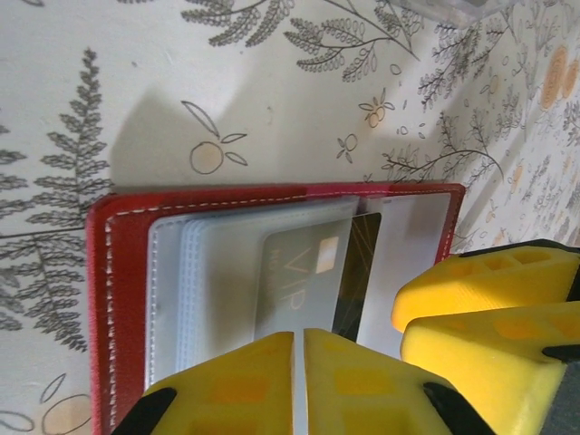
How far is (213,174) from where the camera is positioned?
0.086m

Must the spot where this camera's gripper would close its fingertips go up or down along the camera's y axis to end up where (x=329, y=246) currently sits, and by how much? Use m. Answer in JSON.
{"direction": "up", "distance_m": 0.026}

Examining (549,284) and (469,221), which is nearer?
(549,284)

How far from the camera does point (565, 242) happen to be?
460mm

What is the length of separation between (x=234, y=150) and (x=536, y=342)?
88 mm

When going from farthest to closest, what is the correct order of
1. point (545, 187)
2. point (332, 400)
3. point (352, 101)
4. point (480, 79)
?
point (545, 187)
point (480, 79)
point (352, 101)
point (332, 400)

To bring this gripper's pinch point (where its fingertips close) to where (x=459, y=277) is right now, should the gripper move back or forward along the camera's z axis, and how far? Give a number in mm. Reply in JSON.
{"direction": "forward", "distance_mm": 32}

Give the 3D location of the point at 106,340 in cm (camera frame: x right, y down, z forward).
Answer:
(-4.1, 2.7, 7.6)

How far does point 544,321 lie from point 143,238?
10.3 centimetres

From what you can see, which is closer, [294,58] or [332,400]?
[332,400]

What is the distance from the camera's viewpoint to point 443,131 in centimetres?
15.6

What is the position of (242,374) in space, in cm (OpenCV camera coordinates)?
(-1.0, 3.1, 7.0)

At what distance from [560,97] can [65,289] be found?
1.053ft

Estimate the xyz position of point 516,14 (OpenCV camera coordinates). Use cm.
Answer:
(10.8, -9.8, 16.9)

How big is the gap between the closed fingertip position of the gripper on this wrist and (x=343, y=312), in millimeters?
40

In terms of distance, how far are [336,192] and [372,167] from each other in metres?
0.023

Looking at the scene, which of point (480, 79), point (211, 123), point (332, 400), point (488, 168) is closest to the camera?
point (332, 400)

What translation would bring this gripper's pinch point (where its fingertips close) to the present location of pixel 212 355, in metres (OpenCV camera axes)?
(-0.022, 0.000, -0.006)

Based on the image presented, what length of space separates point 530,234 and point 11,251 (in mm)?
371

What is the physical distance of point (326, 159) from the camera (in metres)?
0.111

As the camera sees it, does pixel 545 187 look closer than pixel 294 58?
No

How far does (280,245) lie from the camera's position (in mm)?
94

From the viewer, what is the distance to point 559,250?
12.8cm

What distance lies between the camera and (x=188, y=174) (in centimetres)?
8.2

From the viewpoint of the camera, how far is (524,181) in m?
0.258

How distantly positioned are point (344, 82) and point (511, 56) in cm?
12.8

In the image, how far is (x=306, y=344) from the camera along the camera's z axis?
0.266 feet
